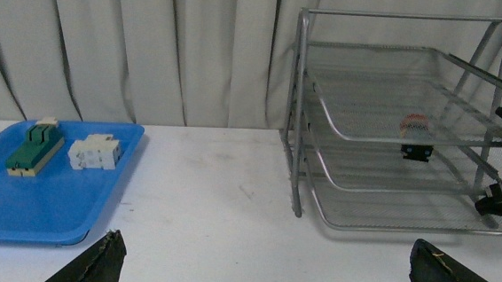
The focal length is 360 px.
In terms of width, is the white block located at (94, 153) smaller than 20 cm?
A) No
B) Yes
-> B
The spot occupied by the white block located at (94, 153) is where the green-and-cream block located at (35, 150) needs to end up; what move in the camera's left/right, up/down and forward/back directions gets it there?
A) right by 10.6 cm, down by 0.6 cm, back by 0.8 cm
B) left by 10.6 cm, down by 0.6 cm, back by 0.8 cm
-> A
